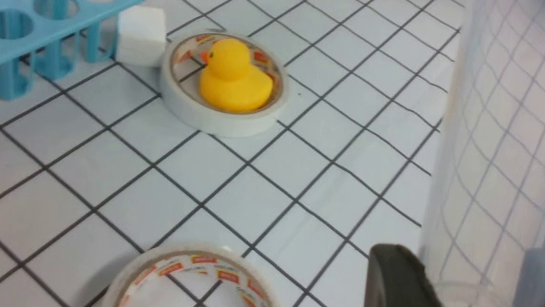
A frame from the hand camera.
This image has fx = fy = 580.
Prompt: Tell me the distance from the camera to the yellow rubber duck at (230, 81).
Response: 16.0 inches

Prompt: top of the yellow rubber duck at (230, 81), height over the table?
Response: 1.6 inches

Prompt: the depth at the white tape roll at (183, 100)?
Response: 15.5 inches

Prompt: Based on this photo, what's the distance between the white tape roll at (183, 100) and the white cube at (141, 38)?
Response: 2.4 inches

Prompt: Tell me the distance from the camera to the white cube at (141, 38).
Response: 16.4 inches

